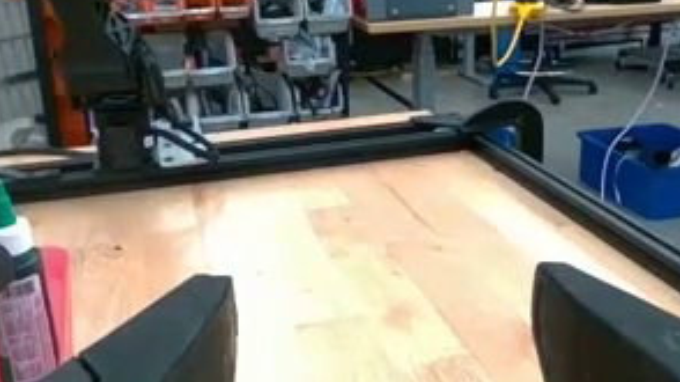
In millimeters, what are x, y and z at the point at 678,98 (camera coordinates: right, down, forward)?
(1554, -428, 3480)

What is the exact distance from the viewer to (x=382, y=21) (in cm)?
222.3

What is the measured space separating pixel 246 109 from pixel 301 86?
18.6cm

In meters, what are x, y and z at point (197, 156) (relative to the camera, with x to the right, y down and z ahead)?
(-0.146, -0.036, 0.762)

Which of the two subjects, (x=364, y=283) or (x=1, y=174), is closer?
(x=364, y=283)

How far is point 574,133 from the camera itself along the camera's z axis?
3094 mm

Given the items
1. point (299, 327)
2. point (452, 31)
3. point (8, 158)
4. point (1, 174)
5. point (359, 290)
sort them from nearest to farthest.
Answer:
point (299, 327) < point (359, 290) < point (1, 174) < point (8, 158) < point (452, 31)

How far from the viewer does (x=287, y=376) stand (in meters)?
0.433

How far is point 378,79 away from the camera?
294.9 centimetres

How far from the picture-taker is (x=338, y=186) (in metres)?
0.724

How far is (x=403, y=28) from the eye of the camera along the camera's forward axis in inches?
87.30

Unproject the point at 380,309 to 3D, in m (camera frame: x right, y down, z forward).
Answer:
(0.026, 0.077, 0.501)

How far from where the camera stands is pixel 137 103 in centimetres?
73.1

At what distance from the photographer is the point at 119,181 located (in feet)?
2.384

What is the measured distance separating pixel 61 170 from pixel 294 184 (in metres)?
0.236

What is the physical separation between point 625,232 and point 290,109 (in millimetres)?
1795

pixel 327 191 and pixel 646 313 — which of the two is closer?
pixel 646 313

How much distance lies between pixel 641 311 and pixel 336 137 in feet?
2.454

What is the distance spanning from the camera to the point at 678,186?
2.394 m

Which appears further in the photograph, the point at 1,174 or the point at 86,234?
the point at 1,174

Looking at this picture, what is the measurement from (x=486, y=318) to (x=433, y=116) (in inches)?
16.35

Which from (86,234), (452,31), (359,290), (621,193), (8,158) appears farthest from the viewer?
(621,193)

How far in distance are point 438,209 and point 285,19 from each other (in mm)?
1616
